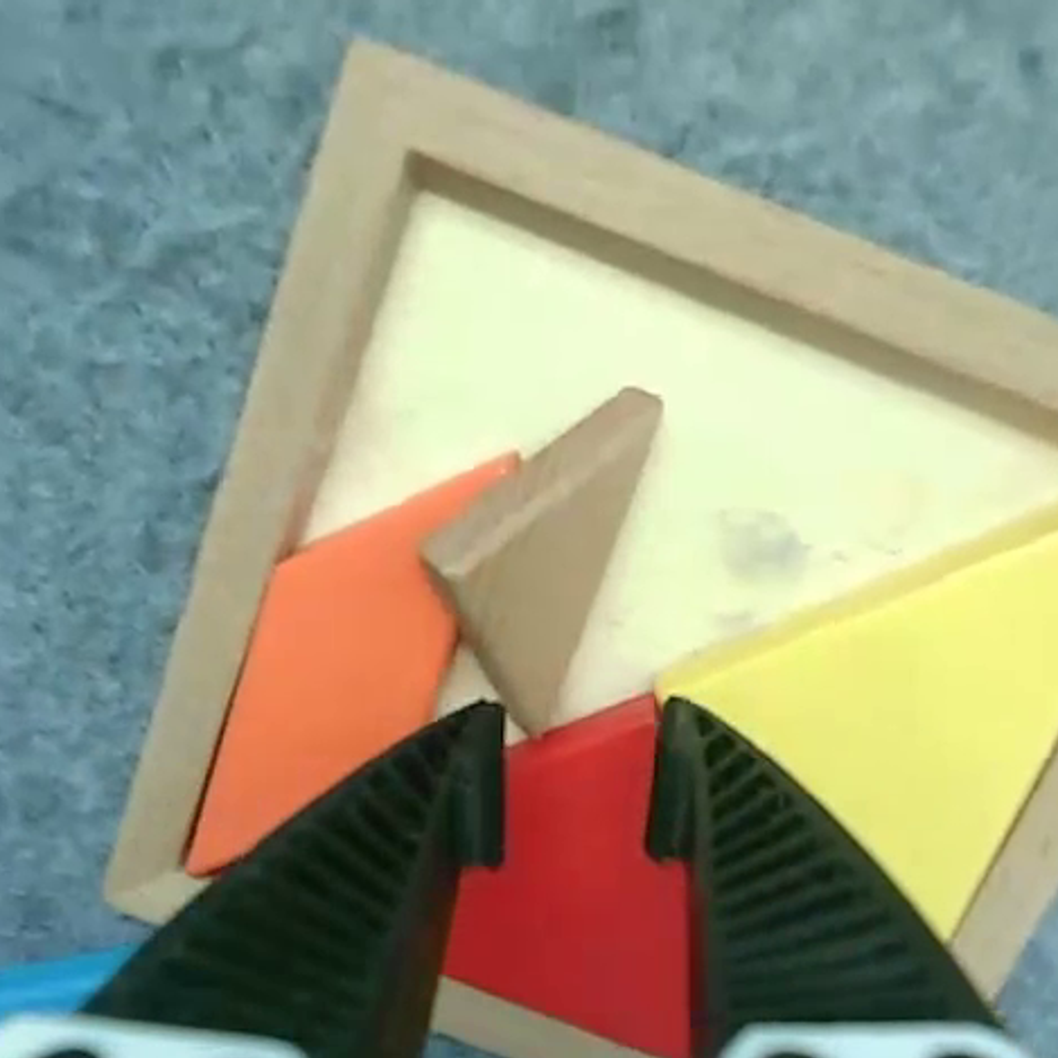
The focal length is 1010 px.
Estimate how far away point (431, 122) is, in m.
0.116
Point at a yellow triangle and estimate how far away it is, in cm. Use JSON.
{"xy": [953, 702], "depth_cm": 12.7}
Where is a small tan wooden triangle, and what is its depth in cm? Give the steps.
Pixel: (547, 553)
Edges: (457, 516), (606, 569)
Size in the image = sqrt((606 - 457)^2 + (569 - 516)^2) = 158 px
True size ≈ 2.0 cm
Depth = focal length * true size / size in the image = 1010 * 2.0 / 158 = 12.8 cm
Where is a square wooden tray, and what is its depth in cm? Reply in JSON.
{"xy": [772, 280], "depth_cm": 11.7}
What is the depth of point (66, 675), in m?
0.146
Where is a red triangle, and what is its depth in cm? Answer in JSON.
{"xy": [580, 883], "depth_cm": 13.7}
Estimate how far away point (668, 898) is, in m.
0.136
